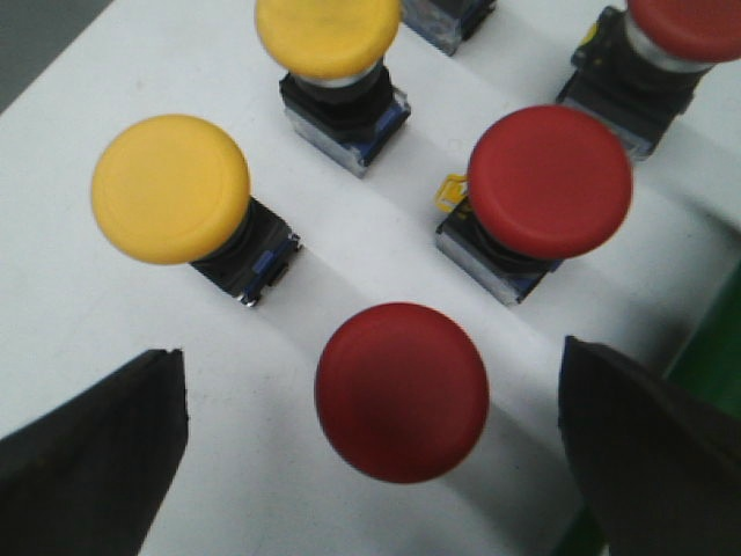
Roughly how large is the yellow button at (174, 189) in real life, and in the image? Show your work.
Physical span ≈ 3.8 cm
Endpoints: (93, 189), (249, 189)
Apparent span = 249 - 93 = 156 px
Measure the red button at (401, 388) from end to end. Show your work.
Physical span ≈ 3.8 cm
Endpoints: (401, 304), (401, 482)
Apparent span = 482 - 304 = 178 px
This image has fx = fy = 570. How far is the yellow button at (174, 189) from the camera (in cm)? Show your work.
Depth = focal length × physical span / apparent span = 570 × 3.8 / 156 = 13.9 cm
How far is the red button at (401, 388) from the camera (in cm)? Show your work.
Depth = focal length × physical span / apparent span = 570 × 3.8 / 178 = 12.2 cm
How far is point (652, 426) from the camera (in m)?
0.080
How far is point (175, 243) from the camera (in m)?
0.136
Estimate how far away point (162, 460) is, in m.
0.097
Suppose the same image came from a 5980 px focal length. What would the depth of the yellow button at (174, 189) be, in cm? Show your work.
Depth = focal length × physical span / apparent span = 5980 × 3.8 / 156 = 145.7 cm
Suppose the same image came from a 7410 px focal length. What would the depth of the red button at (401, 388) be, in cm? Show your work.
Depth = focal length × physical span / apparent span = 7410 × 3.8 / 178 = 158.2 cm
